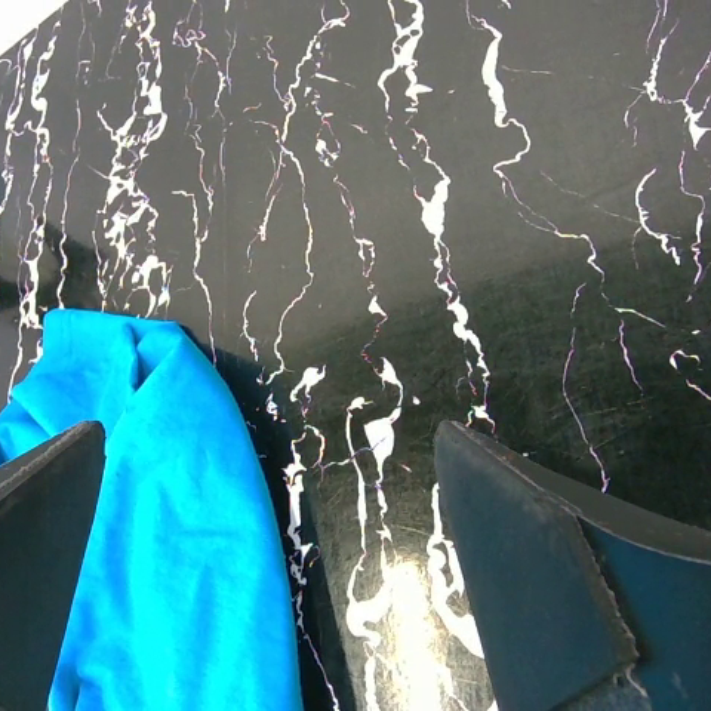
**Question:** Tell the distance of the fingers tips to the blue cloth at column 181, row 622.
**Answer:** 14.6 centimetres.

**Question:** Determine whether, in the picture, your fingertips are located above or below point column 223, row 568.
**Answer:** Above.

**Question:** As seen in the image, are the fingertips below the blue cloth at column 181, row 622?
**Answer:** No.

